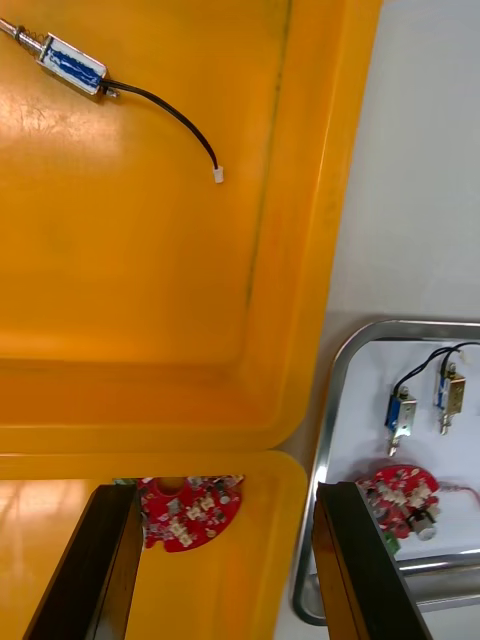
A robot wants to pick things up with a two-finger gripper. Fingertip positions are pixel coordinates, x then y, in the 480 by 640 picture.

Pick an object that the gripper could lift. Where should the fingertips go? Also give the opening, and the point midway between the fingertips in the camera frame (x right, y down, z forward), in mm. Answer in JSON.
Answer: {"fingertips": [[359, 415], [426, 419]], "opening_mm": 61, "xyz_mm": [125, 82, 301]}

